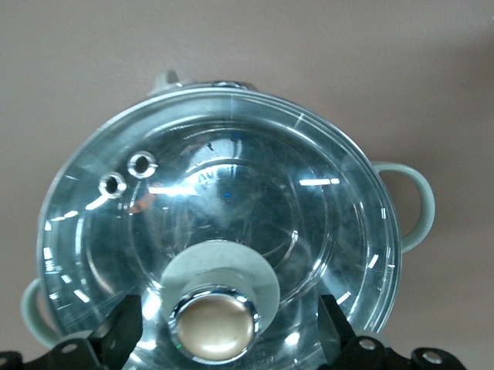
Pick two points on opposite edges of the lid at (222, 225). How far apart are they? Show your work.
True span ≈ 21.8 cm
Opposite edges: (40, 225), (397, 225)
Span in the image = 397 - 40 = 357 px
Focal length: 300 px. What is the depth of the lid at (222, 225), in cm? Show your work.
Distance from the camera = focal length * true span / span in the image = 300 * 21.8 / 357 = 18.3 cm
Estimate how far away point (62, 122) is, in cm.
29.3
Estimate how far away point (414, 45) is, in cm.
29.0
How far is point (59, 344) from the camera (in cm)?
10.3
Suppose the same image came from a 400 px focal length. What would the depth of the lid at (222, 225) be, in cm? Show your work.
Distance from the camera = focal length * true span / span in the image = 400 * 21.8 / 357 = 24.4 cm
